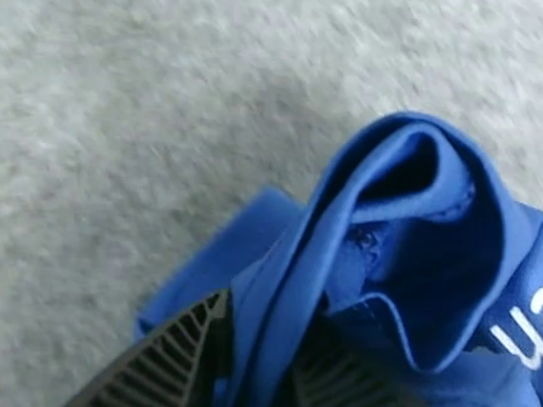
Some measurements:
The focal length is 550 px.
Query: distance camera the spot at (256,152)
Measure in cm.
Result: 21 cm.
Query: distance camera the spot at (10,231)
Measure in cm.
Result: 20 cm.
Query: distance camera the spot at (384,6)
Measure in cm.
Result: 23 cm.
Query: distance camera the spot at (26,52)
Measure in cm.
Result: 23 cm.
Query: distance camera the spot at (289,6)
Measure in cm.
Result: 23 cm.
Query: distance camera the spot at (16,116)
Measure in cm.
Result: 21 cm.
